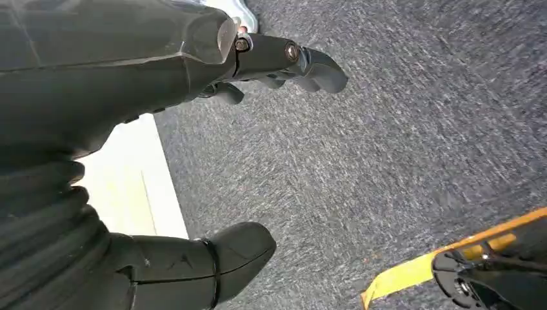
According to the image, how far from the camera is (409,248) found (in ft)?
1.850

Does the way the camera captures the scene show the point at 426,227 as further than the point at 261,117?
No

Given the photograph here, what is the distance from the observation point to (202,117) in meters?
1.076

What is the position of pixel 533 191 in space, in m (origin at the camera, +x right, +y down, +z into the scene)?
(0.410, 0.056, 0.436)

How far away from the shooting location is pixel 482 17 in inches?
18.95

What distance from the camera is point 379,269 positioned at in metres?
0.606

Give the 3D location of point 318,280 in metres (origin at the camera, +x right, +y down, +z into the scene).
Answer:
(0.107, 0.322, 0.714)

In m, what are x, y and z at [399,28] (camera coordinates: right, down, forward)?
(0.257, -0.270, 0.577)

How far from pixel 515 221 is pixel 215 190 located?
2.740 ft

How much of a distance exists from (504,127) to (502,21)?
18.0 centimetres

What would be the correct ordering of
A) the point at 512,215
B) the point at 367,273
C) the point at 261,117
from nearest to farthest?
1. the point at 512,215
2. the point at 367,273
3. the point at 261,117

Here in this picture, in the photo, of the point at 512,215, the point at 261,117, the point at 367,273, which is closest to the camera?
the point at 512,215

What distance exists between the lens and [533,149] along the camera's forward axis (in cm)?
43.8

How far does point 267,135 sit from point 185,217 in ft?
1.895

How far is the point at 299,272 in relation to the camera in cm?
75.5

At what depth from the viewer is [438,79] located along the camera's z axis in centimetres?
52.7

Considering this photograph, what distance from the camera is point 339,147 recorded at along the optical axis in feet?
2.208

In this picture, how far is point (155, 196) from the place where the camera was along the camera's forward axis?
3.907 ft

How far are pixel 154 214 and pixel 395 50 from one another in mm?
1061

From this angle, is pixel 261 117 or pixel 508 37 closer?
pixel 508 37

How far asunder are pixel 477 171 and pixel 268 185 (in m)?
0.523

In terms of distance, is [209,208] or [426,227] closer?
[426,227]

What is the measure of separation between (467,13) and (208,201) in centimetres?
92.0
